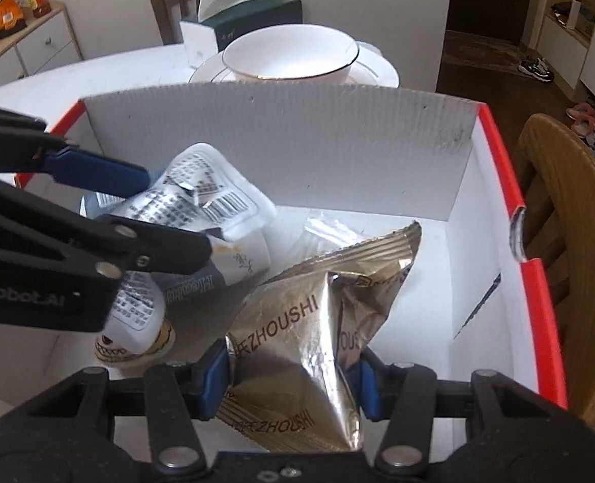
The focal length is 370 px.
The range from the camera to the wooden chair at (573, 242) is 29.4 cm.
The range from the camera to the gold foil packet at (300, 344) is 11.0 cm.
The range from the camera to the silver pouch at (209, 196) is 17.7 cm.
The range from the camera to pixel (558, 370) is 10.0 cm.
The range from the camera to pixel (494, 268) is 16.6 cm.
